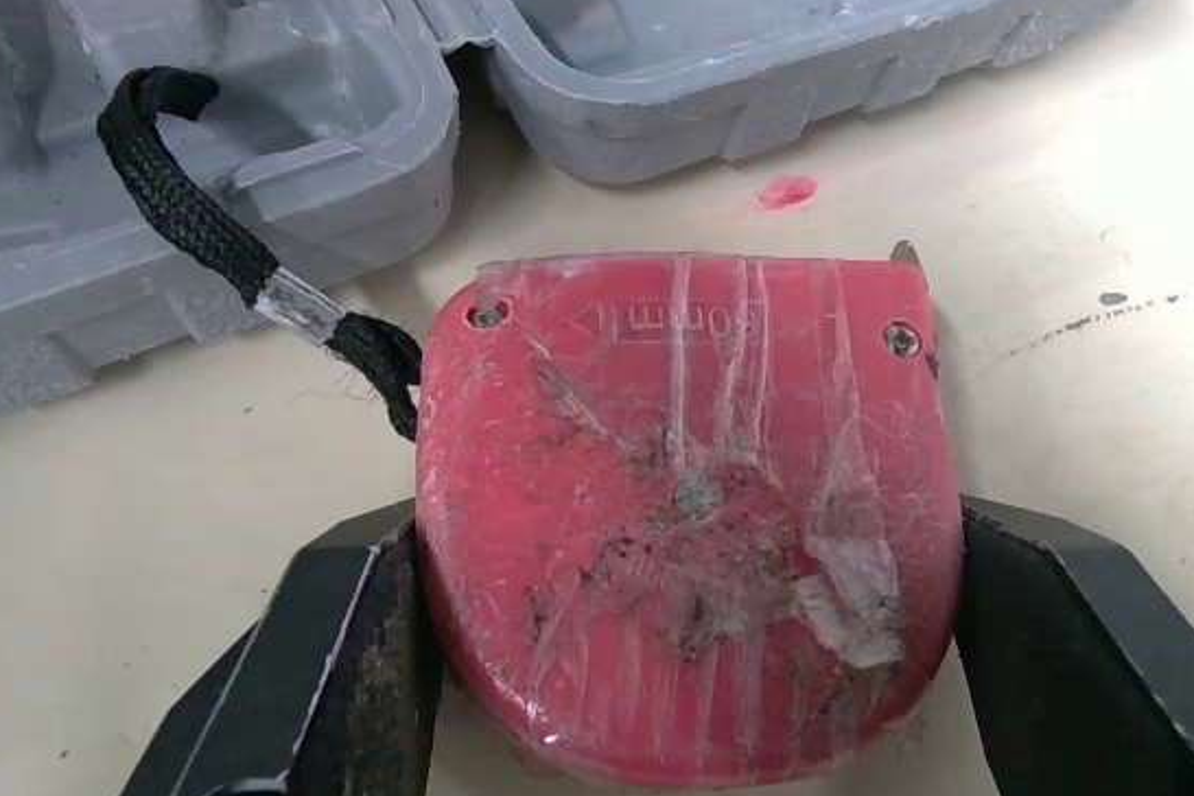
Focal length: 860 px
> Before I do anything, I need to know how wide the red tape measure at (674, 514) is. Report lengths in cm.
Maybe 5.6 centimeters.
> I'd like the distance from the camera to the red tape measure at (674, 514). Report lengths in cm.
Around 8.5 centimeters.
